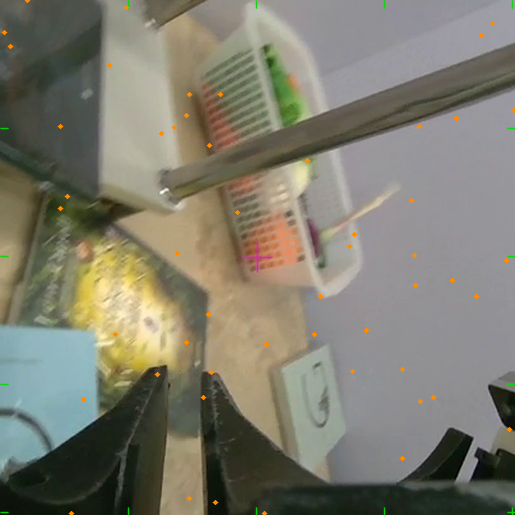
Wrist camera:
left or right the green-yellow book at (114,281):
Left.
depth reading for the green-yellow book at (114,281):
0.39 metres.
